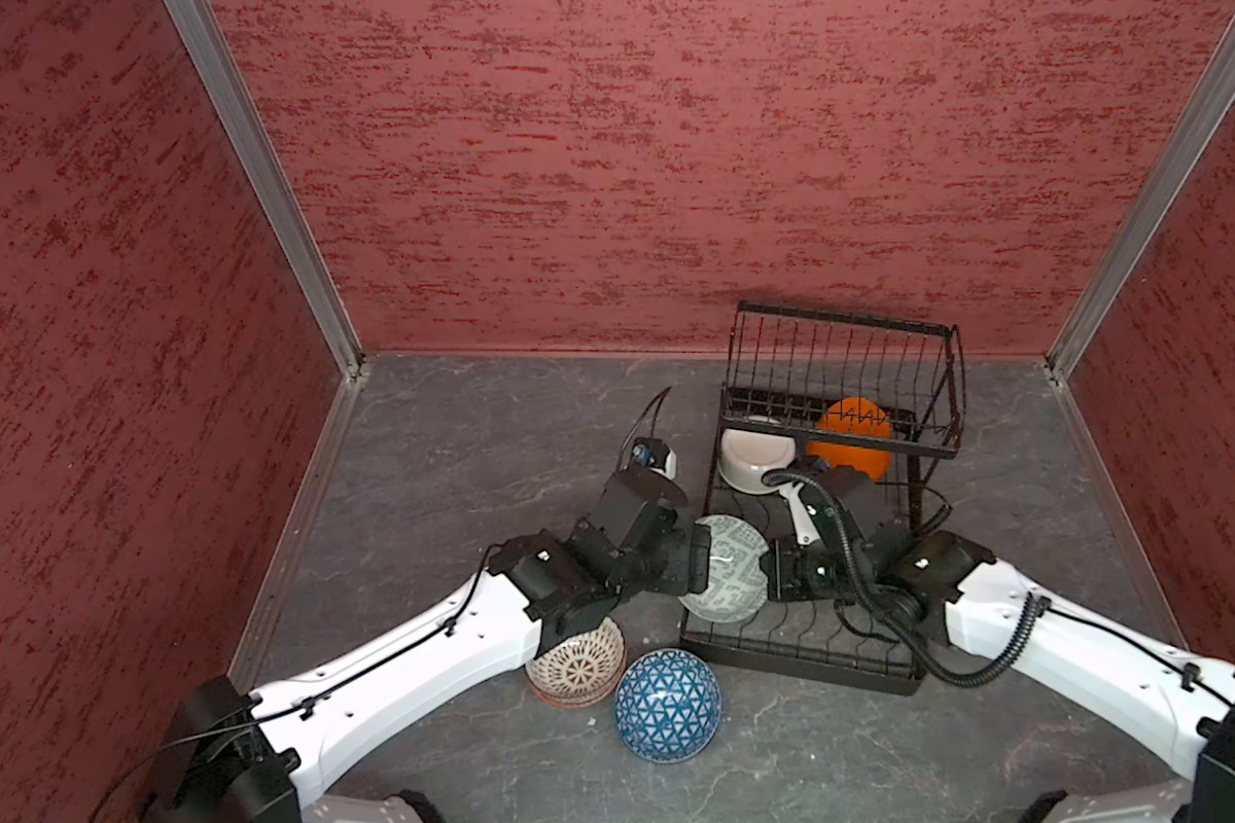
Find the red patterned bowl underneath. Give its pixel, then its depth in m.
(557, 700), 0.811 m
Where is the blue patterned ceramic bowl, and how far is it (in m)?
(668, 704), 0.846 m
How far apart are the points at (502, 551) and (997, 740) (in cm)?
63.1
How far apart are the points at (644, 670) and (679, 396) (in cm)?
48.3
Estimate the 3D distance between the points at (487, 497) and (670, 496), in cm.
51.5
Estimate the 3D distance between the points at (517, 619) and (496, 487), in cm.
57.2
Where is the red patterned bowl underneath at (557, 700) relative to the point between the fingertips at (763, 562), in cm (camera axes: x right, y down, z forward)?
-22.8, 14.4, -3.2
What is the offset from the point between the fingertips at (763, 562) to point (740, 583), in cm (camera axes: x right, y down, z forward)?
-2.4, 2.8, 1.8
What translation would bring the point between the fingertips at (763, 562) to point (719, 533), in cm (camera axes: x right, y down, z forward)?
-4.8, -3.0, 2.0
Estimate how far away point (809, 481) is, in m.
0.623
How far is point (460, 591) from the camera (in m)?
0.533
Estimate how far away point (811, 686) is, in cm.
88.8
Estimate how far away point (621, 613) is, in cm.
94.9
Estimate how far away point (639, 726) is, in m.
0.825
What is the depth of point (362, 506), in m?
1.054
